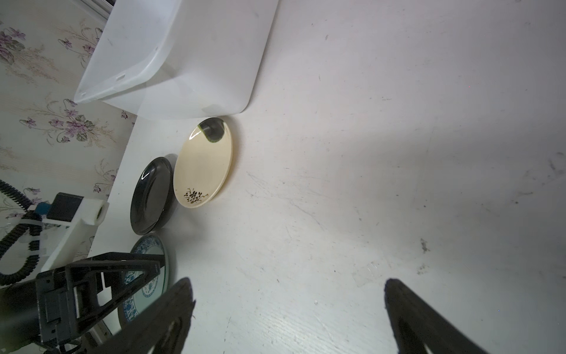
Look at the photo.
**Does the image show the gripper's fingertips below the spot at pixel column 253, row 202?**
Yes.

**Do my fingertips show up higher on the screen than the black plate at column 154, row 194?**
No.

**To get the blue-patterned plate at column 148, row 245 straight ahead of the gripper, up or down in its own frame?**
The gripper should go down.

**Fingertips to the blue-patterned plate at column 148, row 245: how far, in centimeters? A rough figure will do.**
The blue-patterned plate at column 148, row 245 is 38 cm away.

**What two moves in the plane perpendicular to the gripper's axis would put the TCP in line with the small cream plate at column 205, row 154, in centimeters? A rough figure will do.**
Move 14 cm to the left and 4 cm down.

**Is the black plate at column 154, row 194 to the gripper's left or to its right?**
Left, I think.

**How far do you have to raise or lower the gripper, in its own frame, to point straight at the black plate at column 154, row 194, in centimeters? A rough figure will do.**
For the arm to point straight at the black plate at column 154, row 194, its up/down shift in the gripper's own frame is 14 cm down.

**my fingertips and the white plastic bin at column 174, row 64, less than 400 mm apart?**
yes

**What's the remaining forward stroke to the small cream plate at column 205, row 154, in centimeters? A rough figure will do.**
The small cream plate at column 205, row 154: 28 cm.

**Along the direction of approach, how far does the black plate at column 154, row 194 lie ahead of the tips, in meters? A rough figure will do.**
Approximately 0.30 m.

